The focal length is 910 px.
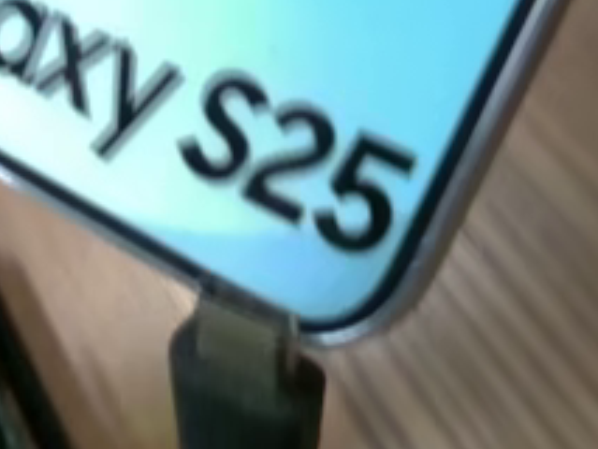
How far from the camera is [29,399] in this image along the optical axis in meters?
0.360

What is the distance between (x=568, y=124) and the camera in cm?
23.0

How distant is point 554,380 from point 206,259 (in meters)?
0.173

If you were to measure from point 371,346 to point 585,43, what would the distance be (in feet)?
0.328

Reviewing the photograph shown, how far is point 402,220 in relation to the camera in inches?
2.64

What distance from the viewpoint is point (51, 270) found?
367 millimetres

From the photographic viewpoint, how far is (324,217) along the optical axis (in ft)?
0.227

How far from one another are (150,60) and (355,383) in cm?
20.2

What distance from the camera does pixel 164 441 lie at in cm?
31.7

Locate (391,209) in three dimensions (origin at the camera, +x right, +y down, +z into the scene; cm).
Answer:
(0.7, -0.1, 6.7)

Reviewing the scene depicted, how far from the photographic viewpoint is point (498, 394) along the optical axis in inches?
9.31

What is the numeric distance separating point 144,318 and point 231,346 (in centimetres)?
25.1

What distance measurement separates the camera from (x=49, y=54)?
79 millimetres

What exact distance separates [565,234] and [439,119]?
0.171m

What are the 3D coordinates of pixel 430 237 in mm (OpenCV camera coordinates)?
(9, 1, 67)

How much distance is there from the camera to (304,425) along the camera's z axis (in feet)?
0.278

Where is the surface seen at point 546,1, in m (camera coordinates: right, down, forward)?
(0.017, -0.016, 0.065)

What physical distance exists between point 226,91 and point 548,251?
0.567 ft
